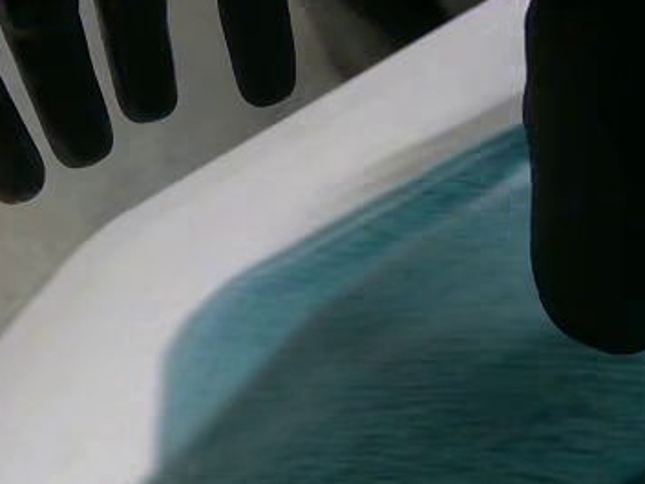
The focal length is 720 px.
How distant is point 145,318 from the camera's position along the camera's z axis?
0.454 metres

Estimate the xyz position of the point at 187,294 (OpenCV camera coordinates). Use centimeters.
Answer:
(-8.5, 3.3, 44.3)

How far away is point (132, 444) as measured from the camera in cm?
31.5

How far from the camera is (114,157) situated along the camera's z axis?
950mm

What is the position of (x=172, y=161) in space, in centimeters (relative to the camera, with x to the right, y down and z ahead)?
(-22.1, -11.8, 104.8)

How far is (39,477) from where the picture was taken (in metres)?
0.348

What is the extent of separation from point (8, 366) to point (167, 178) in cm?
48.1

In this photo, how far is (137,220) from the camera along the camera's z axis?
75.6cm

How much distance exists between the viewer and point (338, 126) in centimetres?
54.4

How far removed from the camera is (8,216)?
0.778 m

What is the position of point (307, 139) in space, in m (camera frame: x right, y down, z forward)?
(-0.013, -0.080, 0.569)

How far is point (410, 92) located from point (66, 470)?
32.9 cm

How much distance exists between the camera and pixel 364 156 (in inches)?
17.76

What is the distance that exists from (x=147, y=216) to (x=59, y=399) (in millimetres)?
335

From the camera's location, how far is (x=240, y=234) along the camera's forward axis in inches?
18.64
